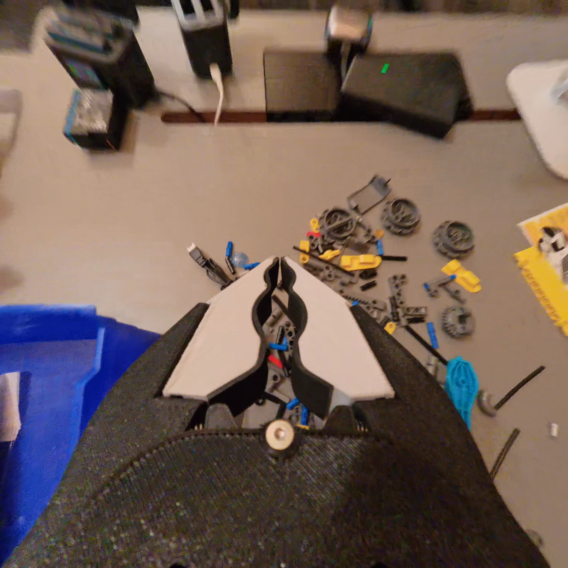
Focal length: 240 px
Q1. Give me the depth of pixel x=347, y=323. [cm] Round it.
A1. about 9 cm

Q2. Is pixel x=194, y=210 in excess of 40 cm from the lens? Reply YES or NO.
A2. NO

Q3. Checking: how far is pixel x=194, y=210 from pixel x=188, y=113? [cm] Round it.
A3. about 12 cm

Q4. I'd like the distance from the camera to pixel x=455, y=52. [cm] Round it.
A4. about 31 cm

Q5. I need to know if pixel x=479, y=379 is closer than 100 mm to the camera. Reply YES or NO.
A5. NO

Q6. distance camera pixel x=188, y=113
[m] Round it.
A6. about 0.27 m

